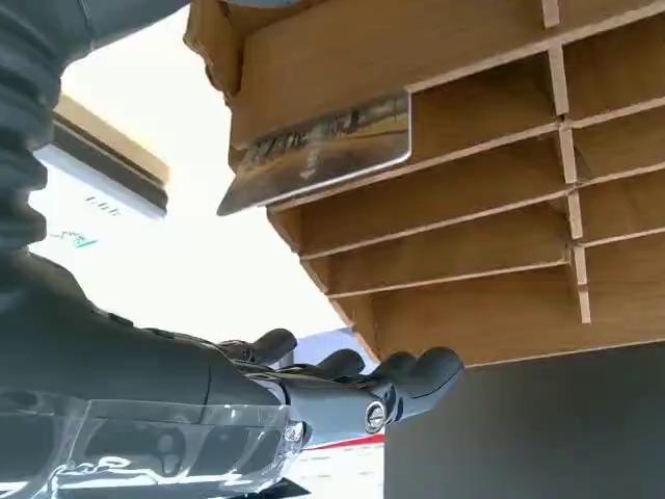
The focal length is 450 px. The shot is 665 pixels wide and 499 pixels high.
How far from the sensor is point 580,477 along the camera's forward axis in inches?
8.79

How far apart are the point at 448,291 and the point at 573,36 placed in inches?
5.48

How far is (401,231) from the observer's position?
0.166 meters

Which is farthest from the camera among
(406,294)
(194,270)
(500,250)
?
(194,270)

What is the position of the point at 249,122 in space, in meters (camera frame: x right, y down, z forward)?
(-0.027, -0.042, 0.150)

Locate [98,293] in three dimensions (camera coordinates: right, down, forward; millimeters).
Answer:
(-251, 48, 490)

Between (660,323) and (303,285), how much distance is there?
0.375m

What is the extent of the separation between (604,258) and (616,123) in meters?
0.079

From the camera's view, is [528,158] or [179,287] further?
[179,287]

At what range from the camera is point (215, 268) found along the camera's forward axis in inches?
17.75

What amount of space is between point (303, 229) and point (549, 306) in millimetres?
119

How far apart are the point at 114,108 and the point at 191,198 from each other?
0.095 m

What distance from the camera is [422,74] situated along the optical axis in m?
0.126

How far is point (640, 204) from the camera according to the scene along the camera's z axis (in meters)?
0.156

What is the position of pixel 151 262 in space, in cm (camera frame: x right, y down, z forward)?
(-17.0, 1.2, 42.8)

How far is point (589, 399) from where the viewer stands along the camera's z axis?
0.775 ft

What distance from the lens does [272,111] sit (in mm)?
147

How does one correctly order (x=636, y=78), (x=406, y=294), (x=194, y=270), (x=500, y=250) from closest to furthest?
(x=636, y=78) < (x=500, y=250) < (x=406, y=294) < (x=194, y=270)

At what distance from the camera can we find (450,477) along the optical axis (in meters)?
0.252

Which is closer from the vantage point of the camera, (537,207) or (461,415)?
(537,207)

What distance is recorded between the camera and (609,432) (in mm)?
227

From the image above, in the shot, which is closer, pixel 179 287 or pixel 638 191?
pixel 638 191

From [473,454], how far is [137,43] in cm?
27.4
